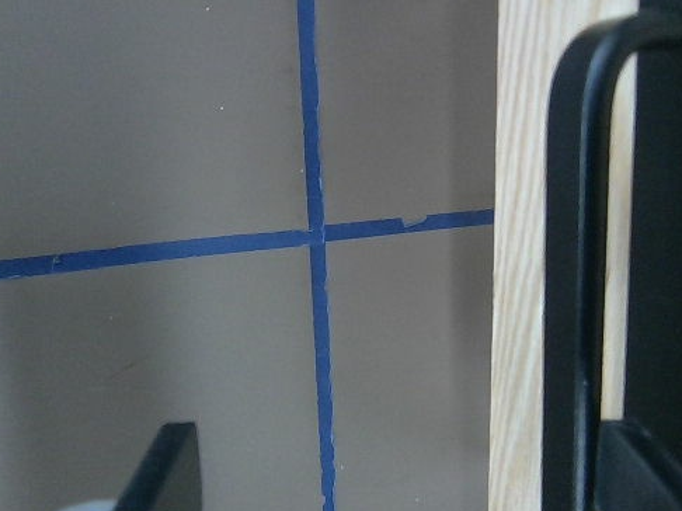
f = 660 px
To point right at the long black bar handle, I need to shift 1.3 inches to the right and 3.3 inches up.
